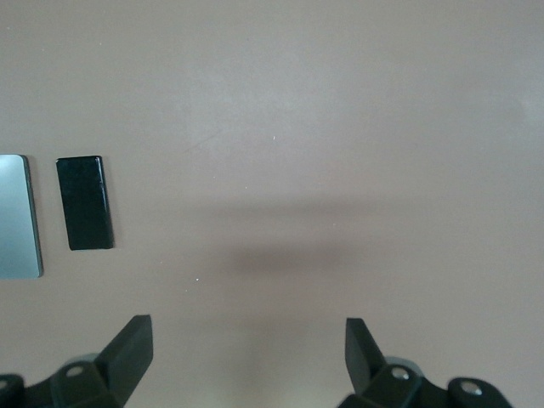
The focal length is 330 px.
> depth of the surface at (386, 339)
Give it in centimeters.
About 59.6 centimeters
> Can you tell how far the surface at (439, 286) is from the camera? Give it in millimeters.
About 581 millimeters
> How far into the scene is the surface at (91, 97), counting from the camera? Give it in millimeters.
About 523 millimeters
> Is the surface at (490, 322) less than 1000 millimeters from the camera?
Yes
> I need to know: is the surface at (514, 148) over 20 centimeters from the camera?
Yes
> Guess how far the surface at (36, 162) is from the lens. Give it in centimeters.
About 53.9 centimeters
